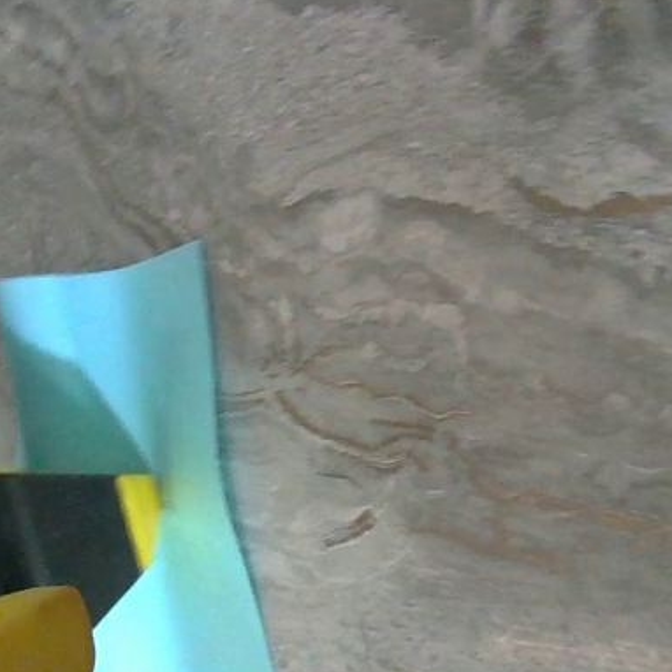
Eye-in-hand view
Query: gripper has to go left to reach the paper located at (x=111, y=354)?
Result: yes
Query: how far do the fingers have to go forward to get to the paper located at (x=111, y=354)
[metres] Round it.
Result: approx. 0.18 metres
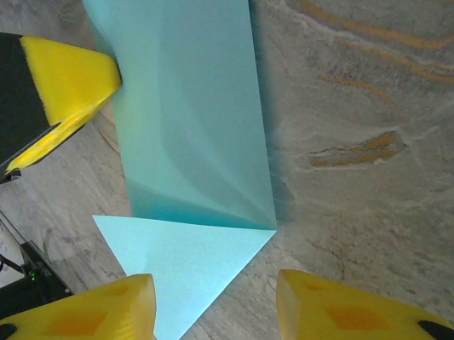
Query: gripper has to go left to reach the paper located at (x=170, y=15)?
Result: yes
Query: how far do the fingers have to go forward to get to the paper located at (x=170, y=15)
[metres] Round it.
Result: approx. 0.06 metres
